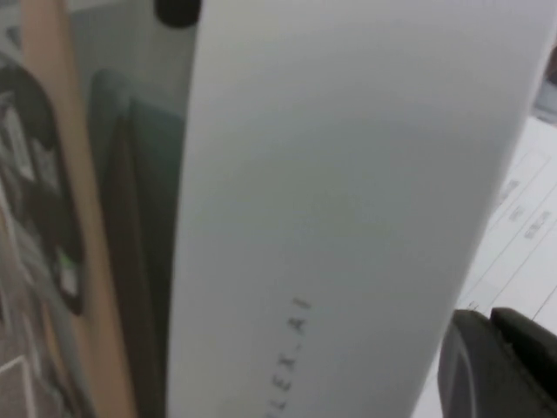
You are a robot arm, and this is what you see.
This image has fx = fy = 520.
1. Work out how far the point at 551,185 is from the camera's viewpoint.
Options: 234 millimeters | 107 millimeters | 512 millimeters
234 millimeters
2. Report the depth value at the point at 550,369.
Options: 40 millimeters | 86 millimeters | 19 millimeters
86 millimeters
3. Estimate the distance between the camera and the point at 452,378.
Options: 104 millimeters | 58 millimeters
104 millimeters
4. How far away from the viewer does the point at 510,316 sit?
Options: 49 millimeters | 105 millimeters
105 millimeters
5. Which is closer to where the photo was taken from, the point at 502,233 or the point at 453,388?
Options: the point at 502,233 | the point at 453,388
the point at 453,388
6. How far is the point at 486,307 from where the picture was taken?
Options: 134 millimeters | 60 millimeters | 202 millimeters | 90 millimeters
202 millimeters
